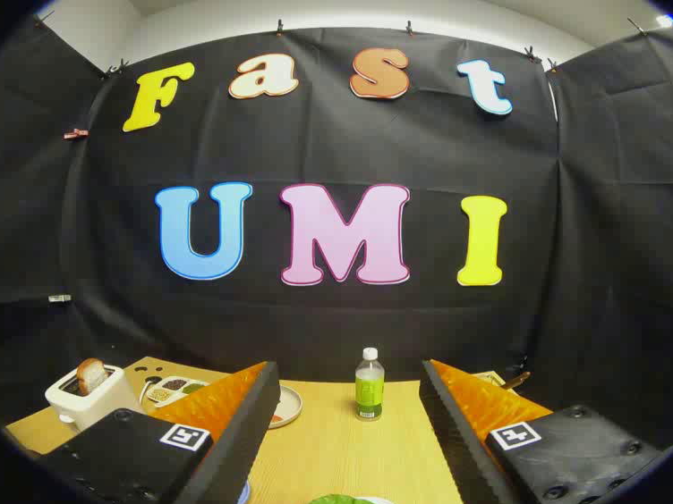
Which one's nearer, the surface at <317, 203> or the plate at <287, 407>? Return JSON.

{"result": "plate at <287, 407>"}

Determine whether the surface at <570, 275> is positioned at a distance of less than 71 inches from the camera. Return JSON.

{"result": true}

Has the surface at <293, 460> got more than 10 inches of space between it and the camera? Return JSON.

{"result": true}

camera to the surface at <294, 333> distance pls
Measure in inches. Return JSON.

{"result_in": 32.0}

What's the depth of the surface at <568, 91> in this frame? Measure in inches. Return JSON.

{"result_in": 26.4}

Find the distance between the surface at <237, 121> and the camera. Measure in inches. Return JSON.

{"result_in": 31.2}

